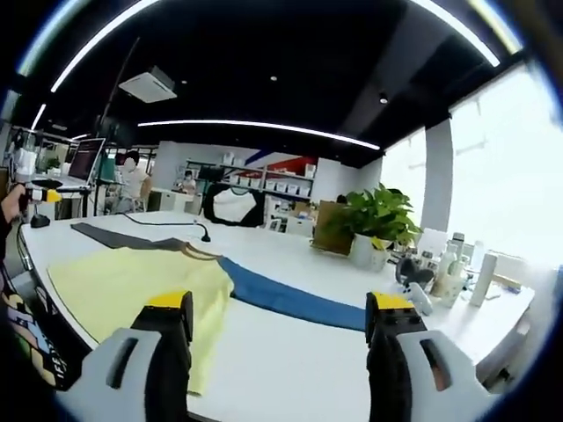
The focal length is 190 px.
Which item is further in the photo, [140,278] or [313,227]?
[313,227]

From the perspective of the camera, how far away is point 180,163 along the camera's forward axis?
5.61 m

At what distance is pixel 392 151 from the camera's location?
3435 millimetres

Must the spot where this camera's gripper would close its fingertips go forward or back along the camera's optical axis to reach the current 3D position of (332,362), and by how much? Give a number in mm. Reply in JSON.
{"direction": "forward", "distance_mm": 53}

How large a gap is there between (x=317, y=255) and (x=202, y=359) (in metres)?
0.69

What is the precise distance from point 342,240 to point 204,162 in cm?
575.6

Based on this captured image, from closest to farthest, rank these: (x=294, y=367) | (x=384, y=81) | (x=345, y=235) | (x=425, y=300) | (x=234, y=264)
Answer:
(x=294, y=367)
(x=425, y=300)
(x=234, y=264)
(x=345, y=235)
(x=384, y=81)

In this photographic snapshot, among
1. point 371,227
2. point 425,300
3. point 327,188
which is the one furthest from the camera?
point 327,188

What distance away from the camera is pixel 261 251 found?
715 mm

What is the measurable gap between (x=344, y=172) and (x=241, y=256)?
5380 mm

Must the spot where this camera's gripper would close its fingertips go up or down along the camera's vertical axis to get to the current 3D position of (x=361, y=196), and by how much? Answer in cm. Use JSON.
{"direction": "up", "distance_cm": 11.7}

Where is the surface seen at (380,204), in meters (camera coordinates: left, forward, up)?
(-0.398, 0.658, 0.023)

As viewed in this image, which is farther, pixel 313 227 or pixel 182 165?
pixel 182 165

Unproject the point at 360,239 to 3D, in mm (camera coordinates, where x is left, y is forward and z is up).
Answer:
(-344, 735, -126)

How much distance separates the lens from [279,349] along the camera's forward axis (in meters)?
0.20

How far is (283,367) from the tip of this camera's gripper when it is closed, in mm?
147

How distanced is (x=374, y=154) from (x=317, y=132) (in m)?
1.77

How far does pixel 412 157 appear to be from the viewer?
2648 mm

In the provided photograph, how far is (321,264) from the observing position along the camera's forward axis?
0.67m

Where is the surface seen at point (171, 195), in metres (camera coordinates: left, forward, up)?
(2.189, 3.280, 0.294)

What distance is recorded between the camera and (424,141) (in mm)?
2242

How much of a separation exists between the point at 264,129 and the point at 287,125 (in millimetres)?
1051

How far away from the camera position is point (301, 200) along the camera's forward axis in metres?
5.26

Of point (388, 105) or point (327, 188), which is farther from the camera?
point (327, 188)

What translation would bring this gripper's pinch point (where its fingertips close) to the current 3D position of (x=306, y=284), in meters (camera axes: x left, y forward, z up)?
(-0.059, 0.331, -0.140)

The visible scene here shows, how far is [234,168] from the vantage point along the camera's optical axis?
18.177ft

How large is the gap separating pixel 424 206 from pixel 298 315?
9.245ft
